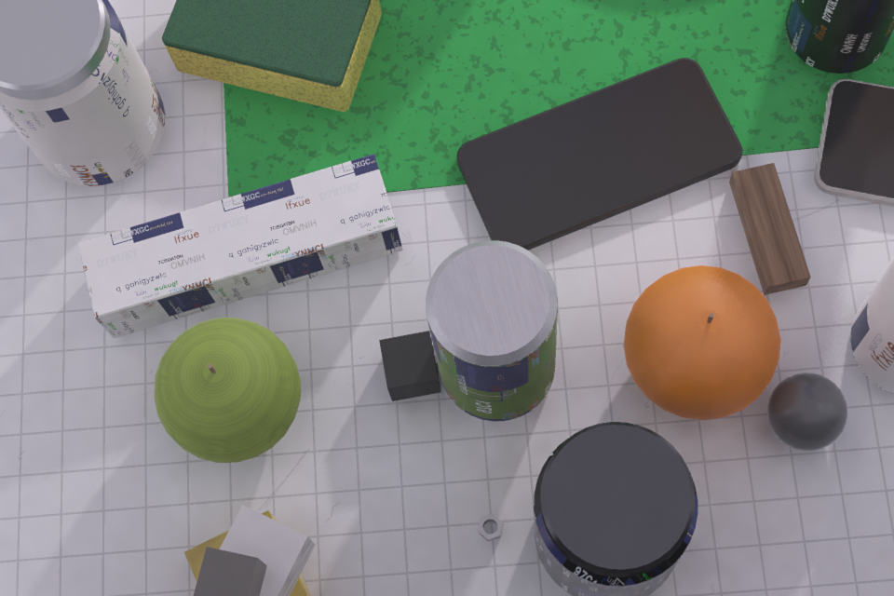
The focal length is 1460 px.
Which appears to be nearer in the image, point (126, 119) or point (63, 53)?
point (63, 53)

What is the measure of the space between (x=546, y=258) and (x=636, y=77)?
4.94 inches

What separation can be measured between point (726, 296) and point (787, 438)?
0.288 feet

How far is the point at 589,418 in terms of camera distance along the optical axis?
829 millimetres

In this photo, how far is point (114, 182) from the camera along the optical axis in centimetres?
88.6

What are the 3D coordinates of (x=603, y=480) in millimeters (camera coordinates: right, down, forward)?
(76, 88, 711)

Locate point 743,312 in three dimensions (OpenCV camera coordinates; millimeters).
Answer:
(155, 8, 766)

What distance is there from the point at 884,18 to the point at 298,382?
1.265 feet

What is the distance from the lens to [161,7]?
93.1 cm

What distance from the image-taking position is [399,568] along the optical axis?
80.8 cm

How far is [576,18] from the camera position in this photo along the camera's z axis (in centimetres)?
90.9

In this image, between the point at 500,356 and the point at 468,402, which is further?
the point at 468,402

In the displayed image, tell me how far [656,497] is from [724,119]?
0.270 m

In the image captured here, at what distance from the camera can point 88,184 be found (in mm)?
885

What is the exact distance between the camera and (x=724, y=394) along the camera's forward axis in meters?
0.767

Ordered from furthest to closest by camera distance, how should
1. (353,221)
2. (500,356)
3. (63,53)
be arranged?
1. (353,221)
2. (63,53)
3. (500,356)

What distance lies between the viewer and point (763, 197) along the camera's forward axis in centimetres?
85.0
